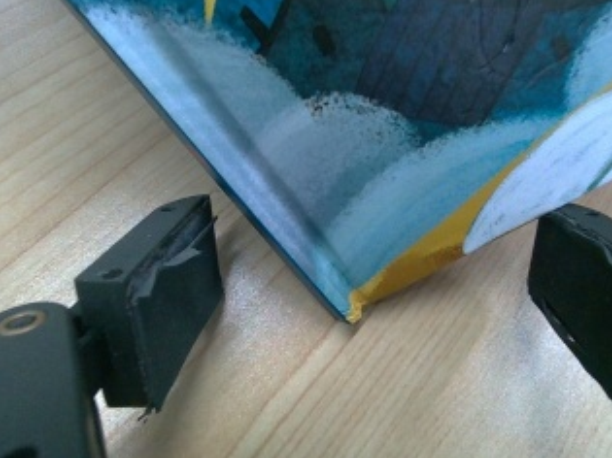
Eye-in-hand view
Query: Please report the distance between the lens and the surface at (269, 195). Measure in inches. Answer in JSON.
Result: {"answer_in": 4}
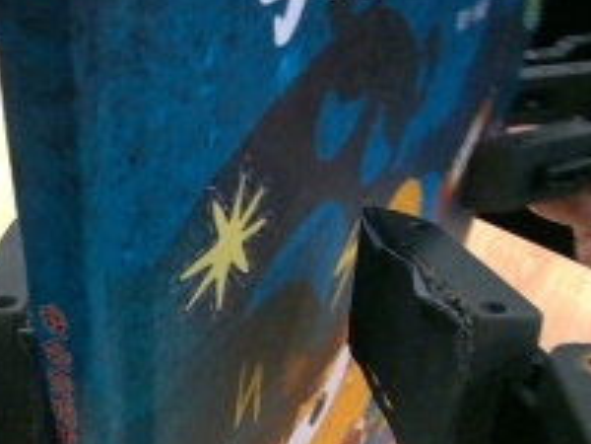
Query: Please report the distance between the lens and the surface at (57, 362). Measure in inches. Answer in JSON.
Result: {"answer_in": 3}
